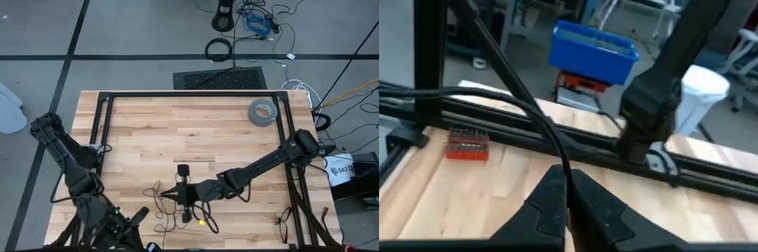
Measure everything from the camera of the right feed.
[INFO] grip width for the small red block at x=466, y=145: 6.3 centimeters
